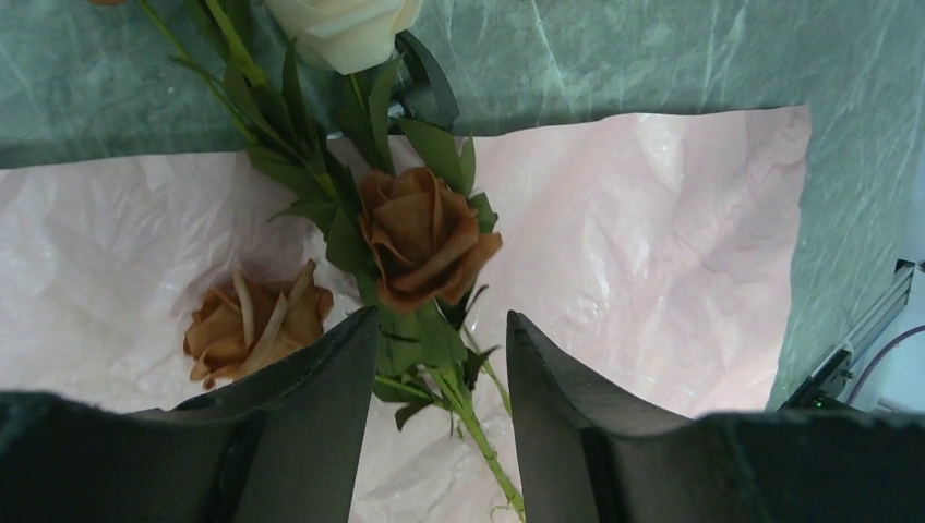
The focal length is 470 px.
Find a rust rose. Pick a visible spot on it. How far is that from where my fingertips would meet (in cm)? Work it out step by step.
Where the fingertips would meet: at (441, 319), depth ≈ 14.9 cm
Rust rose: at (419, 222), depth ≈ 14.9 cm
Ahead = object depth - fingertip depth = 14.9 - 14.9 = 0.0 cm
Right of the fingertips ≈ -0.7 cm
Down from the fingertips ≈ -3.1 cm
Distance = √(ahead² + right² + down²) = √(0.0² + (-0.7)² + (-3.1)²) = 3.2 cm
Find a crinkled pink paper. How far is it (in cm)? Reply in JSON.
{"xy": [647, 201], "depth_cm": 27.3}
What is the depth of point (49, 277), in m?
0.14
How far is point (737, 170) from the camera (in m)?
0.32
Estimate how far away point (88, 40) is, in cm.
13.2
